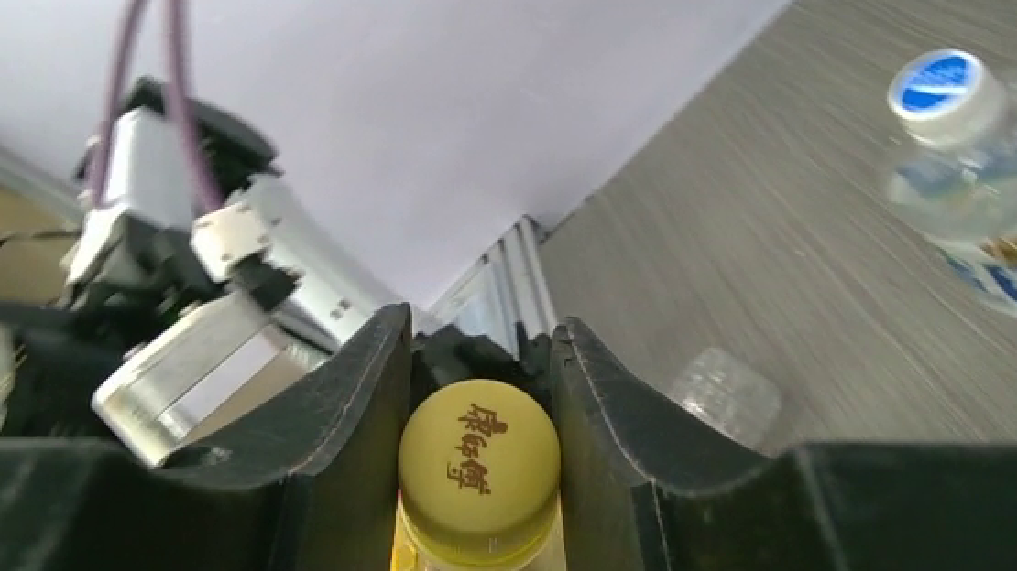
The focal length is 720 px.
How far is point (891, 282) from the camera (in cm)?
44.4
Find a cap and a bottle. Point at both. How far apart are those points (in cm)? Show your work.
Cap: pixel (481, 449), depth ≈ 11.8 cm
Bottle: pixel (981, 178), depth ≈ 25.0 cm
Difference across the image ≈ 18.2 cm
Depth difference = 25.0 − 11.8 = 13.2 cm
Straight-line distance = √(difference across the image² + depth difference²) = √(18.2² + 13.2²) = 22.5 cm
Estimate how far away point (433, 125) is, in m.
0.799
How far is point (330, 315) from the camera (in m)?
0.535
